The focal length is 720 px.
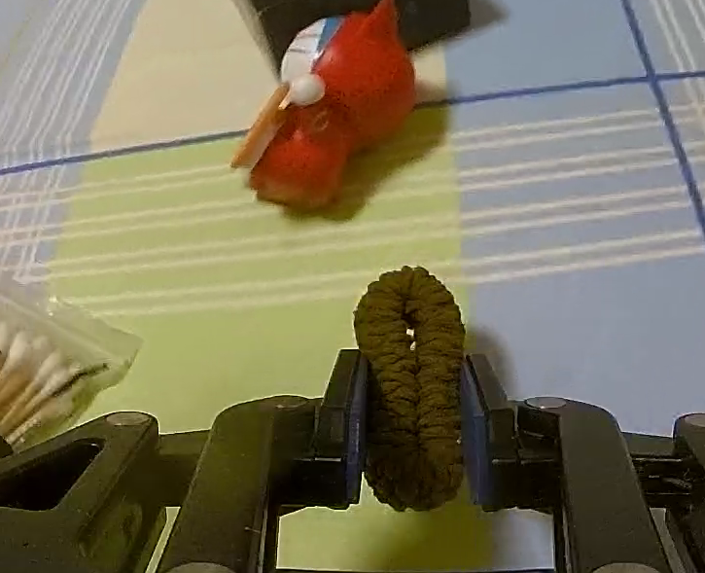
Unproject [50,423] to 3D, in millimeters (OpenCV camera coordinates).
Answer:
(-94, 44, 210)

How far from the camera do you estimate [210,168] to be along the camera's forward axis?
0.849ft

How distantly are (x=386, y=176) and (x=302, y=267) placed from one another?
0.138 ft

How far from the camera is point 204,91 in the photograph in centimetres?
28.3

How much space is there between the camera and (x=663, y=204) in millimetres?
210

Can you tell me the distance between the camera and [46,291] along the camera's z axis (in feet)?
0.804

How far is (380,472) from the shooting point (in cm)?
12.9

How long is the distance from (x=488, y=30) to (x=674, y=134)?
8.7 cm

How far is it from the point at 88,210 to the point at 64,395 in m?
0.078

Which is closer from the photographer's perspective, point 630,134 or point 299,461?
point 299,461

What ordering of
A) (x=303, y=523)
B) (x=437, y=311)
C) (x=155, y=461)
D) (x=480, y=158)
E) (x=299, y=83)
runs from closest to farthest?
(x=155, y=461), (x=437, y=311), (x=303, y=523), (x=299, y=83), (x=480, y=158)

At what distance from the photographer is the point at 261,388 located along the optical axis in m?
0.208

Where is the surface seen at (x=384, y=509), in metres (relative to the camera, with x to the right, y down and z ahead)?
(0.007, 0.058, 0.181)

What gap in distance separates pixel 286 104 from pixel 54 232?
111 millimetres

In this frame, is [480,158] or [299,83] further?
[480,158]

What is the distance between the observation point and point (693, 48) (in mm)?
241

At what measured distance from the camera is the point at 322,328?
215 mm

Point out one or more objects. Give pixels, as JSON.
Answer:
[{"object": "bag", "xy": [17, 376]}, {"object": "dark brown braided hair tie", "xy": [412, 381]}]
